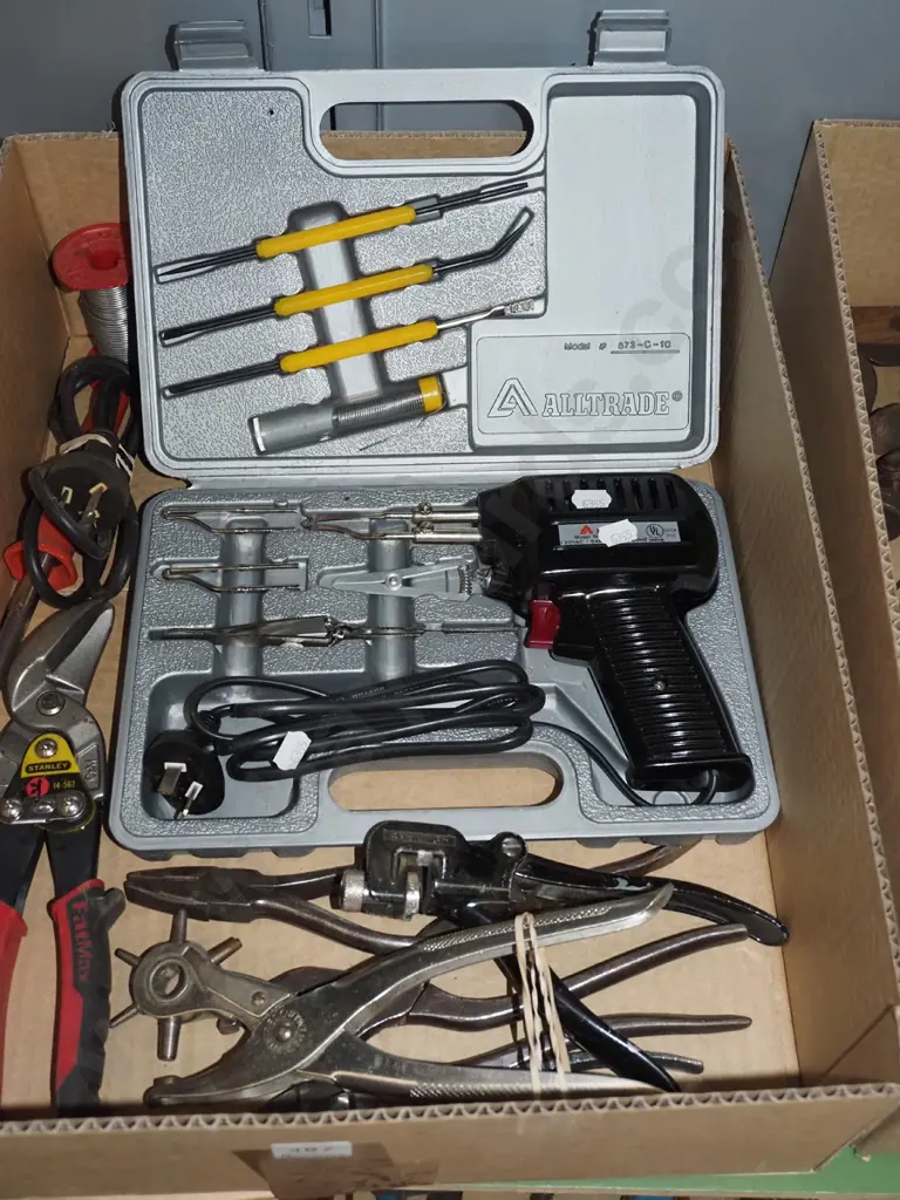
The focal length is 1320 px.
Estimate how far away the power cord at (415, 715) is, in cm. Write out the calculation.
Edge pixels: (189, 725), (603, 753)
True size: about 17.5 cm
Apparent size = sqrt((603 - 189)^2 + (753 - 725)^2) = 415 px
Distance from the camera = focal length * true size / apparent size = 1320 * 17.5 / 415 = 55.7 cm
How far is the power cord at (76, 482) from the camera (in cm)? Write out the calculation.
Edge pixels: (78, 359), (76, 604)
True size: about 12.4 cm
Apparent size = sqrt((78 - 76)^2 + (604 - 359)^2) = 245 px
Distance from the camera = focal length * true size / apparent size = 1320 * 12.4 / 245 = 66.8 cm
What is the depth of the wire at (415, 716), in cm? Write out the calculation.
Edge pixels: (185, 716), (588, 740)
True size: about 17.1 cm
Apparent size = sqrt((588 - 185)^2 + (740 - 716)^2) = 404 px
Distance from the camera = focal length * true size / apparent size = 1320 * 17.1 / 404 = 55.9 cm
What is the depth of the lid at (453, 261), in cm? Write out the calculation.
Edge pixels: (129, 245), (723, 245)
True size: about 28.0 cm
Apparent size = 723 - 129 = 594 px
Distance from the camera = focal length * true size / apparent size = 1320 * 28.0 / 594 = 62.2 cm
